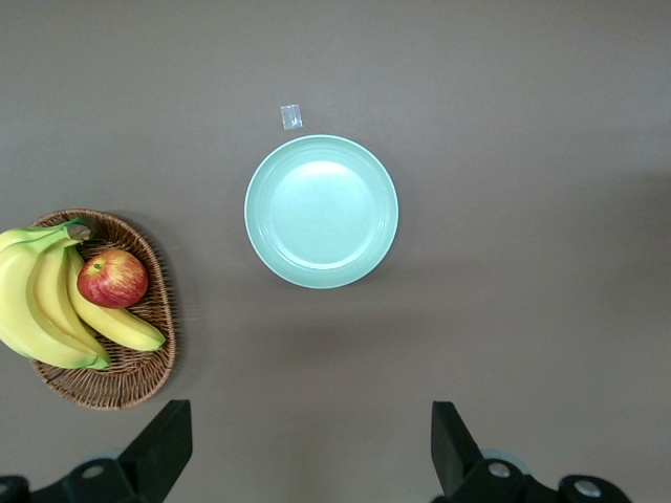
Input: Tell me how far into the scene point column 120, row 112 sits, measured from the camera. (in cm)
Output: 52.7 centimetres
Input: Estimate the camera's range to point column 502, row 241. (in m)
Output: 0.551 metres
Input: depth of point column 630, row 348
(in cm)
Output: 57.5 centimetres
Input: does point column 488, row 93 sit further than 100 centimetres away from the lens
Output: no
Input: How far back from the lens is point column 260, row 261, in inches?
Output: 22.0 inches
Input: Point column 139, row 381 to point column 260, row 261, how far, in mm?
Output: 247 millimetres
